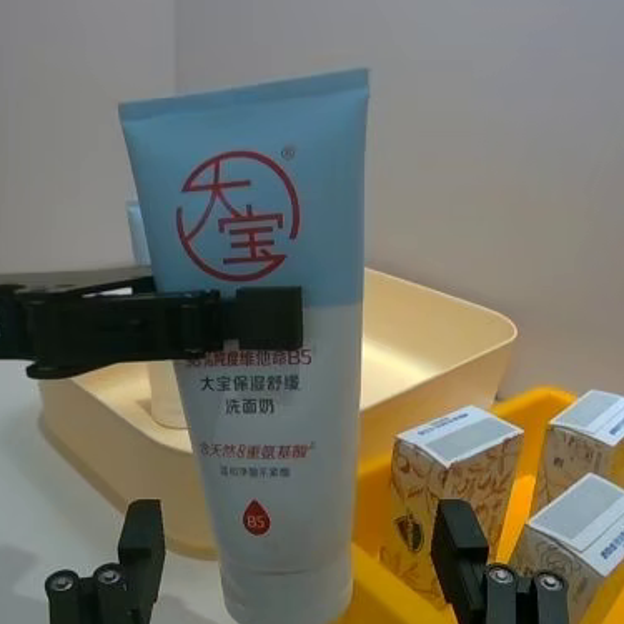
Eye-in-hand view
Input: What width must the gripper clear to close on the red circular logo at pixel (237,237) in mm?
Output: 37 mm
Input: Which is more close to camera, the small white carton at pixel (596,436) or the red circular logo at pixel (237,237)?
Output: The red circular logo
